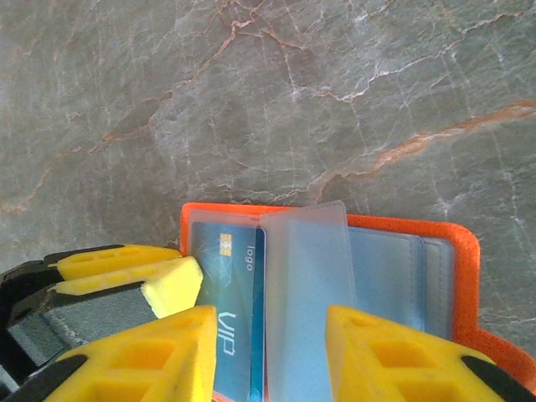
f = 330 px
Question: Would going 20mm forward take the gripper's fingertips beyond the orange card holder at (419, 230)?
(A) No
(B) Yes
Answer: A

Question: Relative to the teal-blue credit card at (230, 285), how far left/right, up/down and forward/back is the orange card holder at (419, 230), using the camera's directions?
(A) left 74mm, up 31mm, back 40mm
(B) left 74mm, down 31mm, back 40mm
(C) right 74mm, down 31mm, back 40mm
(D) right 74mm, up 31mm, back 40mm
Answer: D

